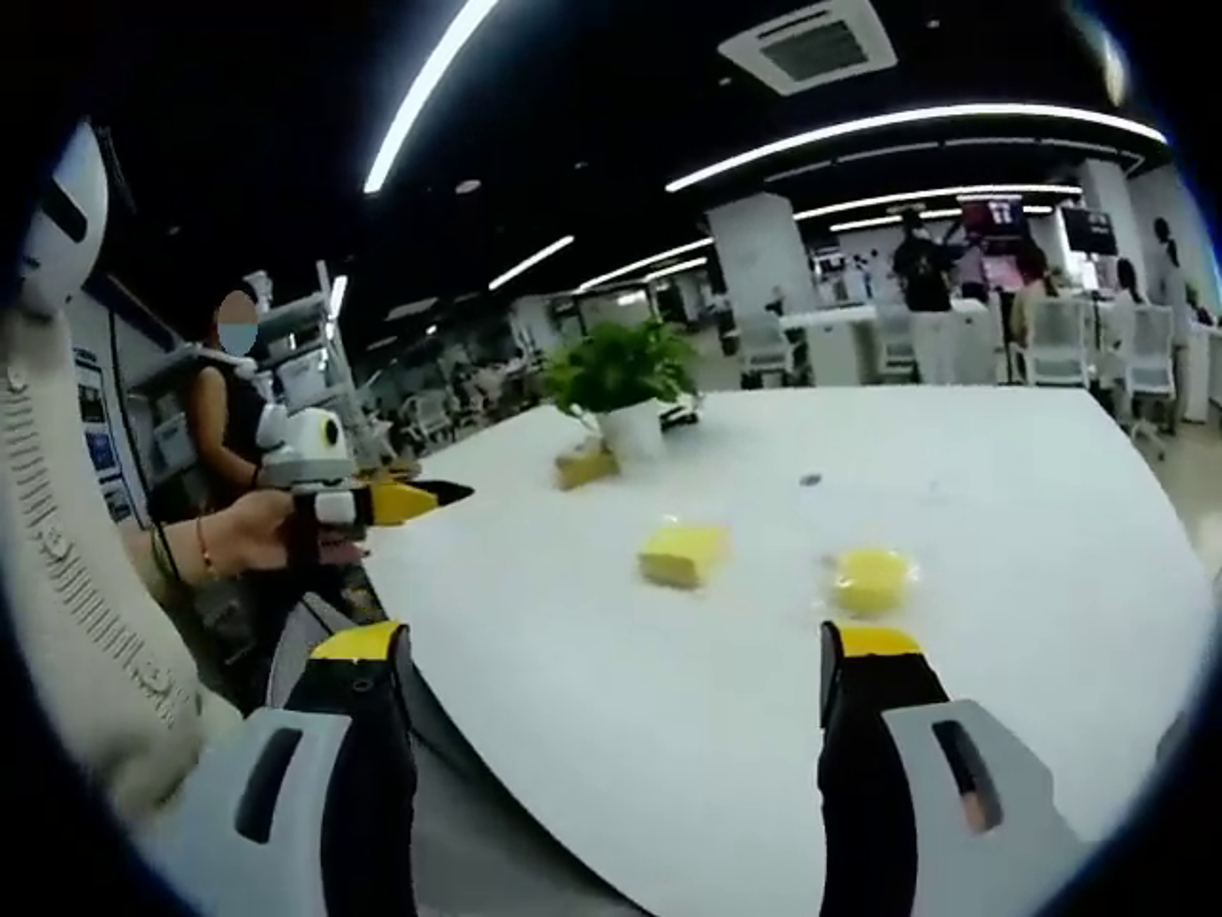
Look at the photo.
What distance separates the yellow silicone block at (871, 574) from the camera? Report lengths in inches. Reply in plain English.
The range from the camera to the yellow silicone block at (871, 574) is 12.6 inches.
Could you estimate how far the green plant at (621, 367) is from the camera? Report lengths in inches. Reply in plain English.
The distance between the lens and the green plant at (621, 367) is 33.3 inches.
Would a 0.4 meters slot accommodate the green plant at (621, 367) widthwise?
yes
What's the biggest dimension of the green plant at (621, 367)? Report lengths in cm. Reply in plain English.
Along its longest axis, the green plant at (621, 367) measures 33.1 centimeters.
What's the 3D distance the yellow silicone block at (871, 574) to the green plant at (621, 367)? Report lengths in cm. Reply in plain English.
The yellow silicone block at (871, 574) and the green plant at (621, 367) sit about 64.6 centimeters from each other.
